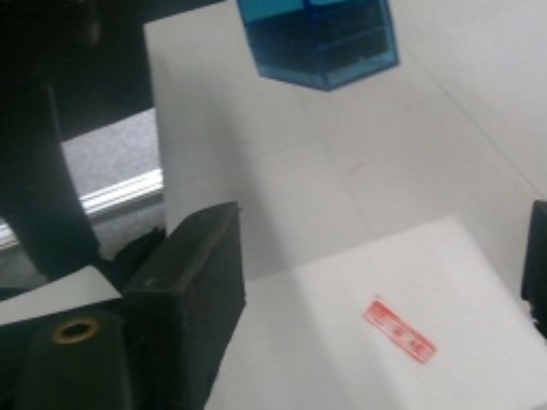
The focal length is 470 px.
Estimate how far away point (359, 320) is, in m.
0.21
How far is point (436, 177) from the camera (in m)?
0.27
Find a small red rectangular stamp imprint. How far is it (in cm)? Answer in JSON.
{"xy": [400, 329], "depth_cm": 20.9}
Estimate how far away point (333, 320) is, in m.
0.22
